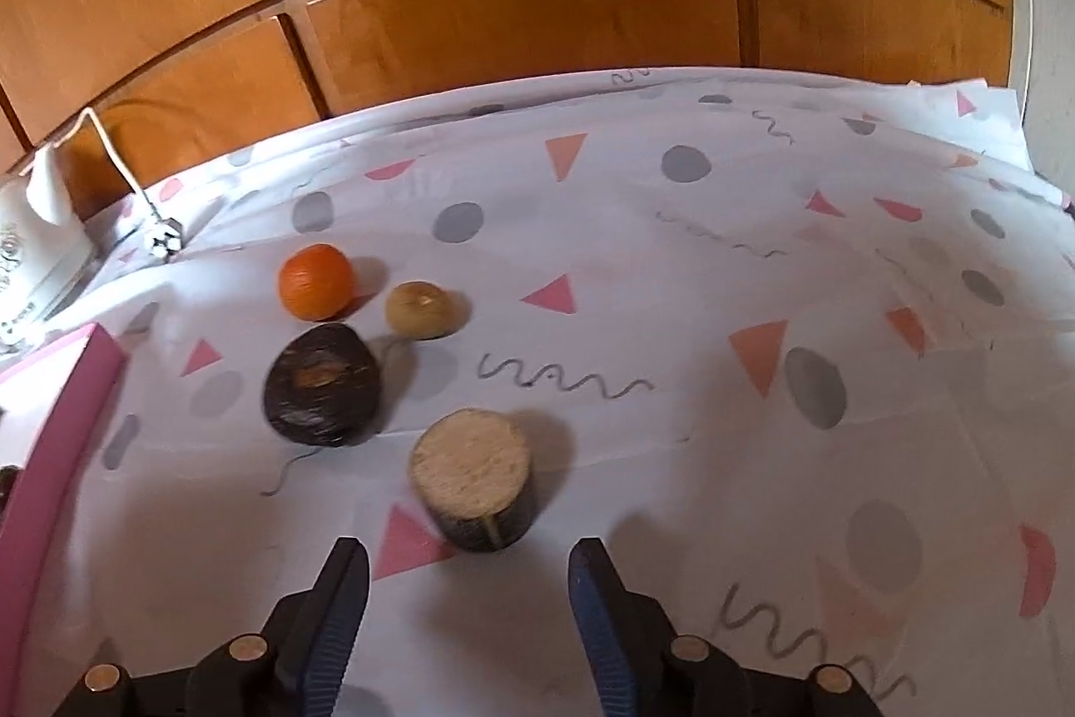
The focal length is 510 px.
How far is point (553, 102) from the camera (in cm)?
35.5
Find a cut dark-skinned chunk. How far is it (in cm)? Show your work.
Position in the image: (473, 490)
Edge pixels: (441, 419), (518, 539)
Span in the image = √((518 − 441)² + (539 − 419)²) = 143 px
Real span ≈ 4.3 cm
Depth = focal length × real span ÷ span in the image = 510 × 4.3 ÷ 143 = 15.3 cm
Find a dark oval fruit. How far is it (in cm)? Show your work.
Position in the image: (323, 395)
Edge pixels: (276, 432), (369, 349)
Span in the image = √((369 − 276)² + (432 − 349)²) = 125 px
Real span ≈ 4.8 cm
Depth = focal length × real span ÷ span in the image = 510 × 4.8 ÷ 125 = 19.6 cm
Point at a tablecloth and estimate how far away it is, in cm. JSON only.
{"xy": [769, 265], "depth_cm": 20.3}
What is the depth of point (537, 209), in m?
0.265
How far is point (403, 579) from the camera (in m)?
0.151
